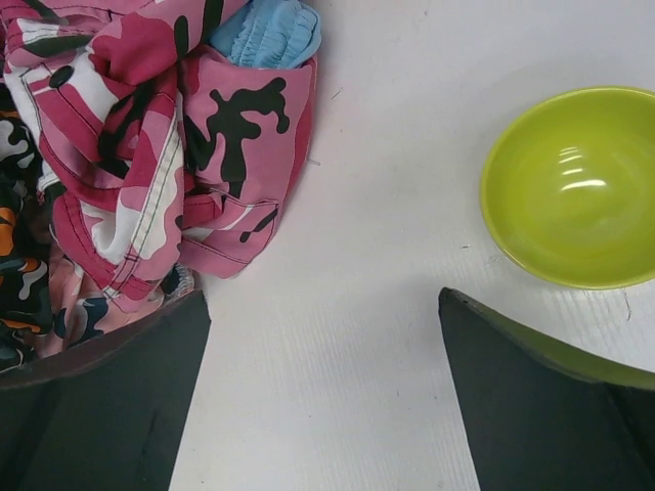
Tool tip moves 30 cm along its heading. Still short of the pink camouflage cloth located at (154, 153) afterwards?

no

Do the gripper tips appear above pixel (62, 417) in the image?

Yes.

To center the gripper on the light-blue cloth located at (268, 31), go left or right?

Left, judging by the image.

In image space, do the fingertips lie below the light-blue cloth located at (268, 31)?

Yes.

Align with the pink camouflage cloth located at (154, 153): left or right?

Confirmed: left.

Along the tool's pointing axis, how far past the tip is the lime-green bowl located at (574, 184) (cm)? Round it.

Roughly 11 cm ahead of the tips.

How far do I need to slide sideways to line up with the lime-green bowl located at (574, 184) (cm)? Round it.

It's 15 cm to the right.

